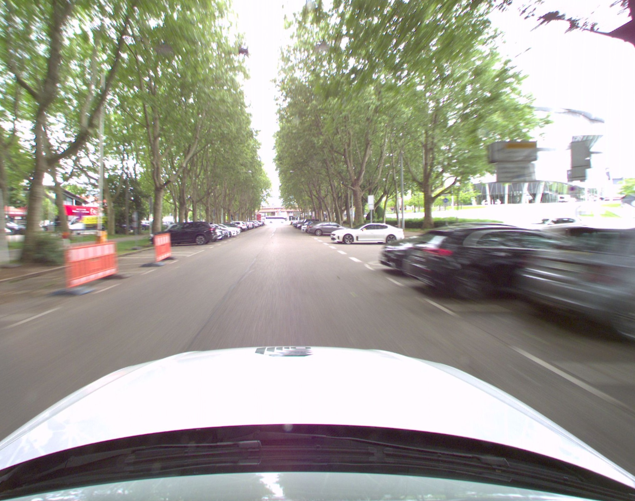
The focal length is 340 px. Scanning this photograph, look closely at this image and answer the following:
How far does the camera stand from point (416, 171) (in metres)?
45.2

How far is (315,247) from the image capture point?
19276 millimetres

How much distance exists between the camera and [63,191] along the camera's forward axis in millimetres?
25467

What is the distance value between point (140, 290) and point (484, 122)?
9506 mm

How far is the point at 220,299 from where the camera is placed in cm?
669

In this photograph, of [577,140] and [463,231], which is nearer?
[463,231]

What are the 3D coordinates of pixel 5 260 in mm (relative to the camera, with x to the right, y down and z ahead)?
(-12053, 416, 11851)

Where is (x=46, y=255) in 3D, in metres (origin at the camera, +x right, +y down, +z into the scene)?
(-10.79, 0.23, 12.37)

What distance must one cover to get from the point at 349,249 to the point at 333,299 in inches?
463

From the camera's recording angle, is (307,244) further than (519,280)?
Yes

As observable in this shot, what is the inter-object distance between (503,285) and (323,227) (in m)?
27.0

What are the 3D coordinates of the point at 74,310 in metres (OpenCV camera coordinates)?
(-4.52, 1.10, 5.93)

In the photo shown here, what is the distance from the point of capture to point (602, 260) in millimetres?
4917

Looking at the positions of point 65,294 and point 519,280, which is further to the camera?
point 65,294

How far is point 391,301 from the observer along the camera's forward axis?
22.1 feet

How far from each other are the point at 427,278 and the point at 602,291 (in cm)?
273

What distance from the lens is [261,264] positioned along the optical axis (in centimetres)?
1166

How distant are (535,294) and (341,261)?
7489mm

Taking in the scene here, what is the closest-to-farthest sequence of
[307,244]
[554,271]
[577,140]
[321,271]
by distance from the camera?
[554,271] < [321,271] < [577,140] < [307,244]

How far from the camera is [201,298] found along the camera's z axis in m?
6.67

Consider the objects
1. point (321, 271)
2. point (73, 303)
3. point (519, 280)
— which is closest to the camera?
point (519, 280)

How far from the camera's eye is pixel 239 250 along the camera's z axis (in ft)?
58.1

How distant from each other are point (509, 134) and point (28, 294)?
36.0 meters
